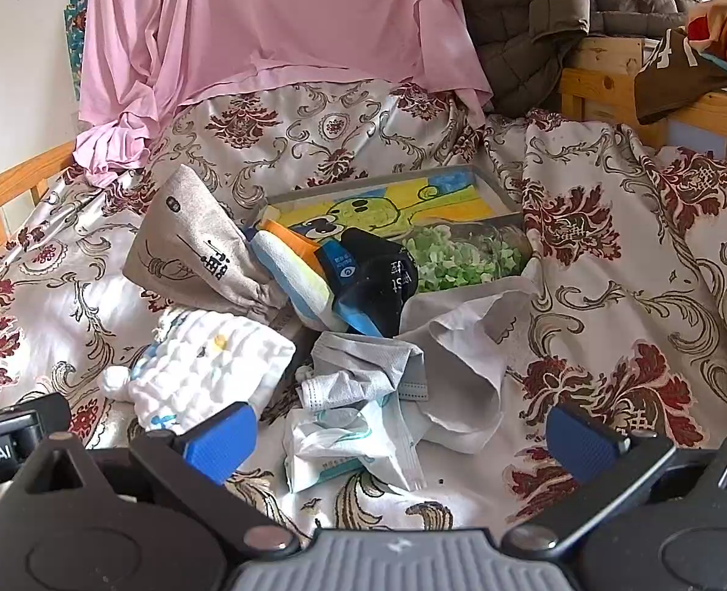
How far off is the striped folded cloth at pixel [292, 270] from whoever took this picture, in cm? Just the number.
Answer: 35.2
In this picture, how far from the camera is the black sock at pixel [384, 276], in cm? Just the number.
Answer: 35.8
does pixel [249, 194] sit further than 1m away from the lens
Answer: no
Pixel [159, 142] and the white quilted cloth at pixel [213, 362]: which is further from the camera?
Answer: pixel [159, 142]
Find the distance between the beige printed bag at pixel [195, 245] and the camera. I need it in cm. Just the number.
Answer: 32.7
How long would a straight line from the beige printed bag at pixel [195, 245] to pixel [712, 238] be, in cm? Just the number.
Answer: 43.5
